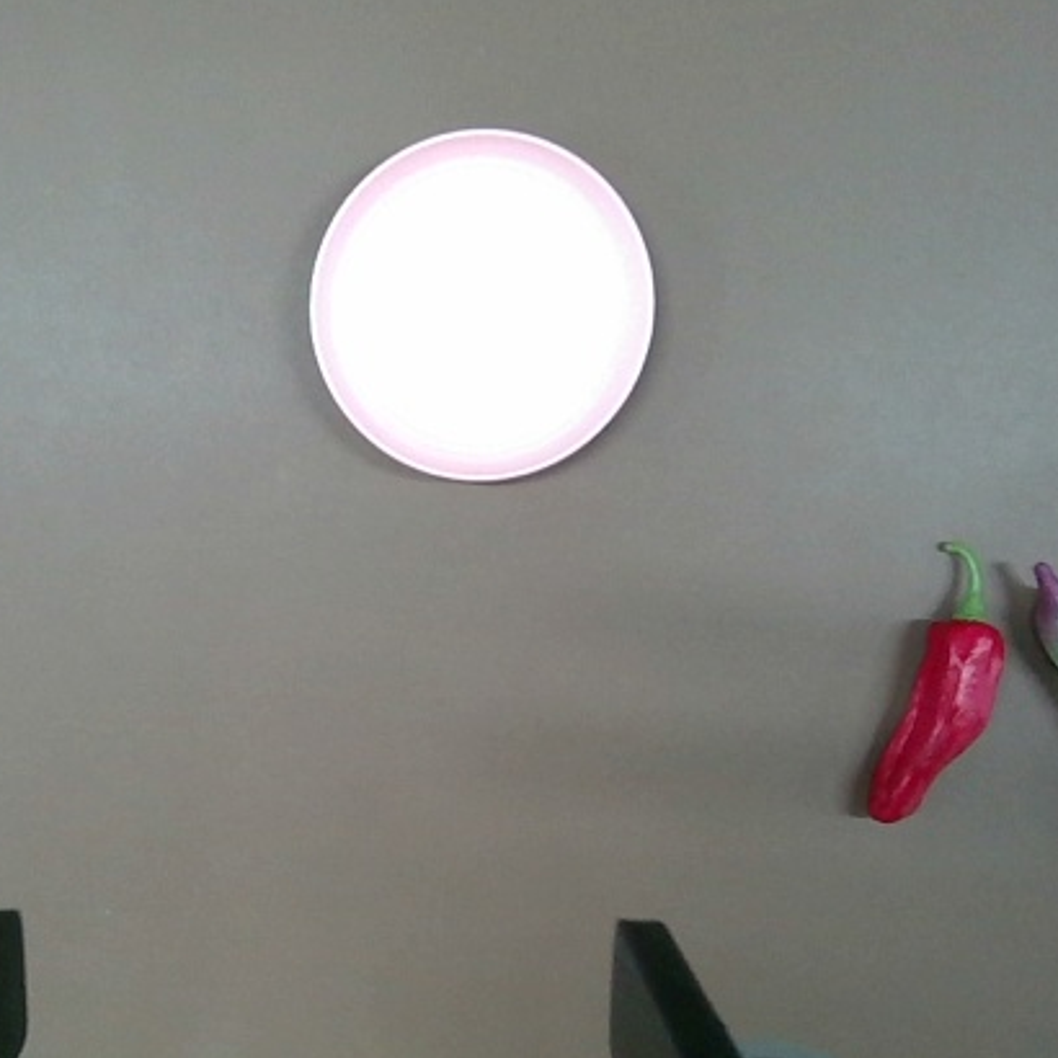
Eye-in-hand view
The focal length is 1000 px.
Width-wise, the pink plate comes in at 196mm.
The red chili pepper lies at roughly 590mm from the camera.
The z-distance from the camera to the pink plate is 591mm.
